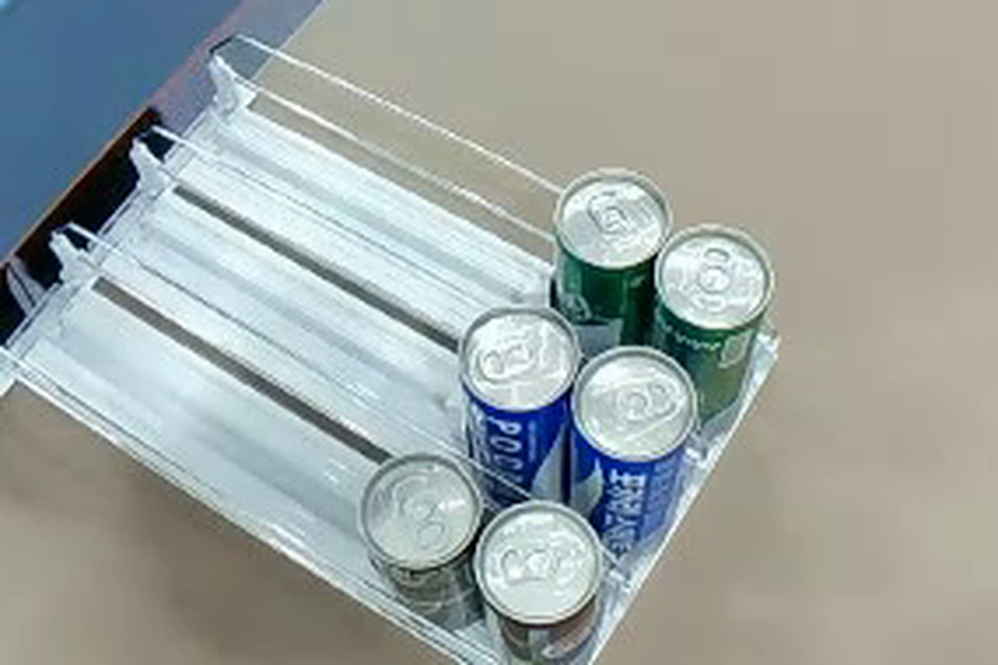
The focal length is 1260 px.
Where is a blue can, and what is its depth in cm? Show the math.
Position in the image: (632, 397)
Edge pixels: (572, 451), (684, 451)
Apparent span = 684 - 572 = 112 px
Real span ≈ 4.6 cm
Distance from the camera = focal length * real span / apparent span = 1260 * 4.6 / 112 = 51.8 cm
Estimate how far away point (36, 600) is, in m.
0.64
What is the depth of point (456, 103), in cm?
76.5
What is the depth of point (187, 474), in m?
0.66
